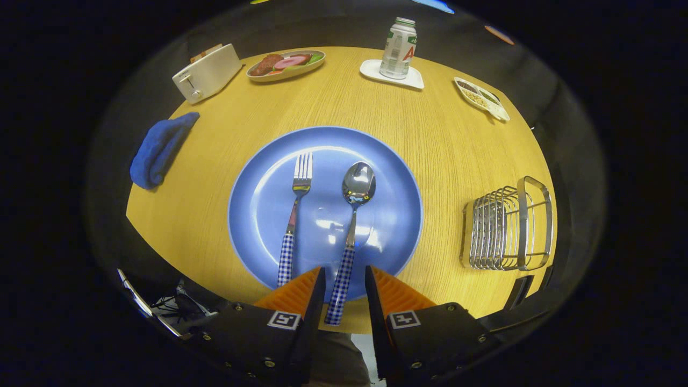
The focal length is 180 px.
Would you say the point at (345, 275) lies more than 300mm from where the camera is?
nope
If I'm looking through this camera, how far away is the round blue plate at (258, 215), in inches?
6.9in
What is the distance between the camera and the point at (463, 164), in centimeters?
21.2cm
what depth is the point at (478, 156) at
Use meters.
0.219m
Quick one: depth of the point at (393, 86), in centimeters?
27.2cm
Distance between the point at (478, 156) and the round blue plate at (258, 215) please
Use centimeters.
32.9cm
